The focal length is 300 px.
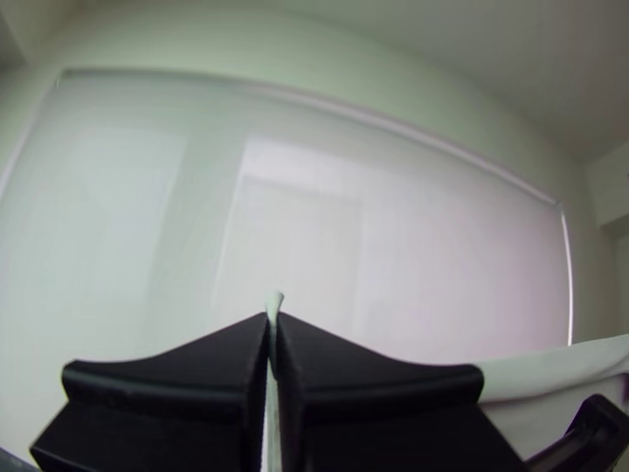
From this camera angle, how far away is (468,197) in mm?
783

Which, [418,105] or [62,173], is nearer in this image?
[62,173]

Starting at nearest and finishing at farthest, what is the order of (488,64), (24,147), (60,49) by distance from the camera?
(24,147)
(60,49)
(488,64)

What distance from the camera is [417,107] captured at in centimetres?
83.3

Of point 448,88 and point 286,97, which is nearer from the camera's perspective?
point 286,97

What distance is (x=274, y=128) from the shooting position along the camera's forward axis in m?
0.686

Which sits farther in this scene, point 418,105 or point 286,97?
point 418,105

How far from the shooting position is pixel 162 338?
1.595ft

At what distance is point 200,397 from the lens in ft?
0.118

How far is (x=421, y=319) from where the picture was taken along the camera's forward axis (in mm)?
632

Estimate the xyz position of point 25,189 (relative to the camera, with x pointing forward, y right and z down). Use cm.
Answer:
(47.6, -69.5, -12.1)

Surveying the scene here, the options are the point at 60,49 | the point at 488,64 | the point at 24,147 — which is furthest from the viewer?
the point at 488,64

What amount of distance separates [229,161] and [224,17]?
607 millimetres

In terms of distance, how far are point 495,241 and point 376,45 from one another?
752mm

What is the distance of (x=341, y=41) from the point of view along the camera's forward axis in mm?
860

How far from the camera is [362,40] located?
893 millimetres

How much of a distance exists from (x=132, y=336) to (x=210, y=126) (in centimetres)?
49.7

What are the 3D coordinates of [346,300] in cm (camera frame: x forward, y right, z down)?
(60.2, 6.6, 12.9)

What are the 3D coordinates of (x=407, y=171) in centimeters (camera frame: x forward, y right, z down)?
(74.6, 24.3, -16.4)

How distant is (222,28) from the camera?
2.508 ft

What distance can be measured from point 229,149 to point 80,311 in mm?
477

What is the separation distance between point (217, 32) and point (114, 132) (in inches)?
18.25

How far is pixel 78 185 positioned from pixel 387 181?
2.407 ft
